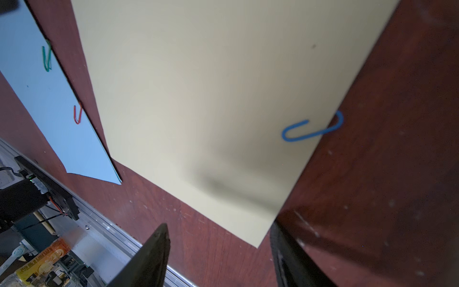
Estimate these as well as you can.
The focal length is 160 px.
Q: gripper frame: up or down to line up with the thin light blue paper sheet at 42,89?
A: Up
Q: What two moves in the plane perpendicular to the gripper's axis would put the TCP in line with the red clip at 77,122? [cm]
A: 13.6cm to the left, then 3.5cm up
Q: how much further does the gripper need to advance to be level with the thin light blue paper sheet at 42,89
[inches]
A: ~3.7in
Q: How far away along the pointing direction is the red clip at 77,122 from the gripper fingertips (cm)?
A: ~7.8cm
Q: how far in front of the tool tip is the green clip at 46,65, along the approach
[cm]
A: ~8.0cm
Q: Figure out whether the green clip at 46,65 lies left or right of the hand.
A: Left
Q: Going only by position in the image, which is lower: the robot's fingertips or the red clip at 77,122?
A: The robot's fingertips
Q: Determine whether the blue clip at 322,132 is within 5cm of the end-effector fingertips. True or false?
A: False
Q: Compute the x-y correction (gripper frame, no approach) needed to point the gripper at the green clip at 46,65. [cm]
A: 14.4cm to the left, then 8.1cm up
